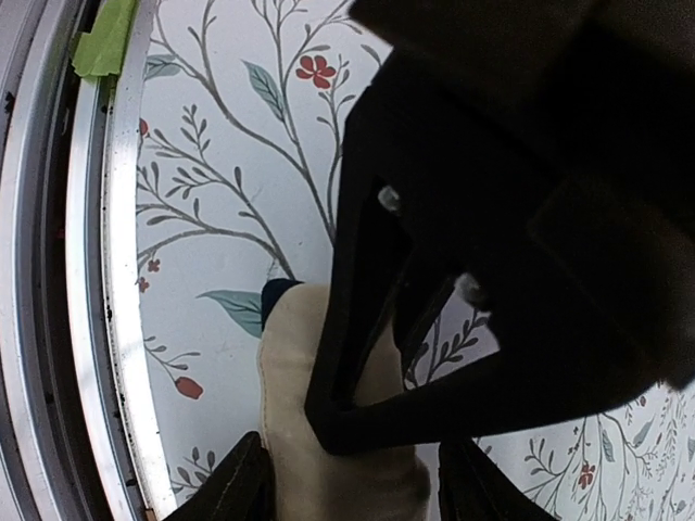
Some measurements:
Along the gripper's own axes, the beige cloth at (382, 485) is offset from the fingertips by 1 cm right, 0 cm down and 1 cm back.
